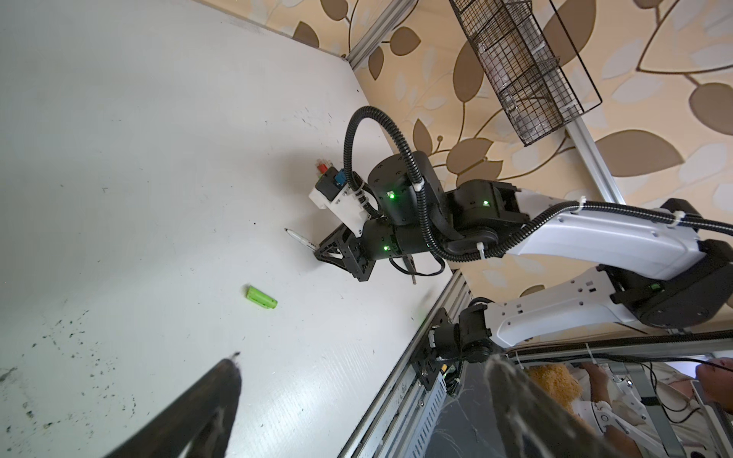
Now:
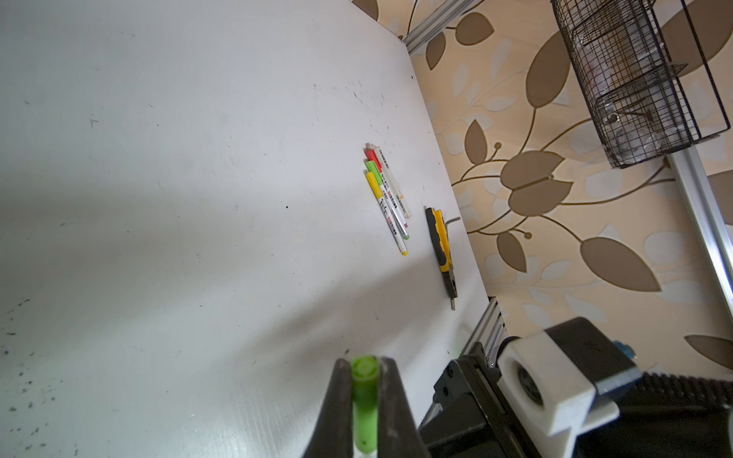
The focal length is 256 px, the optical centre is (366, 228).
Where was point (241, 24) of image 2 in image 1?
[198, 87]
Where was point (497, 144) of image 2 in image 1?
[439, 137]
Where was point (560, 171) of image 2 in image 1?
[491, 153]
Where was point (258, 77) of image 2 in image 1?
[217, 127]
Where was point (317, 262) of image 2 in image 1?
[285, 261]
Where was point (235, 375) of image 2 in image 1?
[231, 348]
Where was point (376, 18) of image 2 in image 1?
[317, 46]
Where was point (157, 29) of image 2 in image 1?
[135, 110]
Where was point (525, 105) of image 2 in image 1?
[456, 101]
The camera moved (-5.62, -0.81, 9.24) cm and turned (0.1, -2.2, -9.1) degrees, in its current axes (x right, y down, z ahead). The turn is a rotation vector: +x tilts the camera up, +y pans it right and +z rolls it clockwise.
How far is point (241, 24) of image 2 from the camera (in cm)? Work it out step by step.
In image 1: (198, 87)
Lens distortion: small, but non-square pixels can throw off triangulation
Estimated depth ≈ 30.5 cm
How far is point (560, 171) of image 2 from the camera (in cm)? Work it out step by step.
In image 1: (491, 153)
Lens distortion: small
Without the rotation = (491, 153) rotated by (-0.1, 2.2, 9.1) degrees = (514, 174)
Shift in x = 514 − 560 = -46 px
Pixels from centre = 514 − 366 = 148 px
Depth = (focal length × move right − pixels from centre × move ahead) ÷ shift = (256 × (-5.62) − 148 × 9.24) ÷ (-46) = (-1438.72 − 1367.52) ÷ (-46) = -2806.24 ÷ (-46) = 61.0 cm
